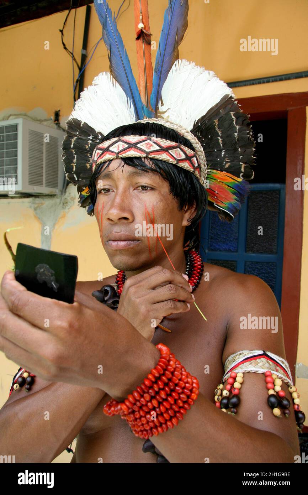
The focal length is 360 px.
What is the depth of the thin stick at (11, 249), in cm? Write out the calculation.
Endpoints: (20, 227), (13, 265)
Physical size ~ 8.8 cm
Apparent size = sqrt((20 - 13)**2 + (265 - 227)**2) = 39 px
Depth = focal length * physical size / apparent size = 360 * 8.8 / 39 = 81.2 cm
